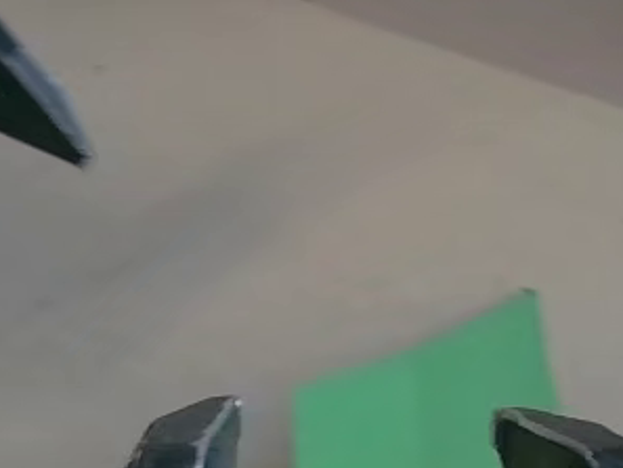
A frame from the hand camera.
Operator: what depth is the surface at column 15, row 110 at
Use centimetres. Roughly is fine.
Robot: 20
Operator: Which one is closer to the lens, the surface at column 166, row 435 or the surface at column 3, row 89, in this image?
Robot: surface at column 166, row 435
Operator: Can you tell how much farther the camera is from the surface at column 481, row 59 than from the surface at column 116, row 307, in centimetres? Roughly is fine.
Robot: 8
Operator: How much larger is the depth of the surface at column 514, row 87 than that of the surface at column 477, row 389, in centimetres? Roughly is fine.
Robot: 9
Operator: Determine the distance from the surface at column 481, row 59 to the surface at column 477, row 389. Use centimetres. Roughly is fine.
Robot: 15
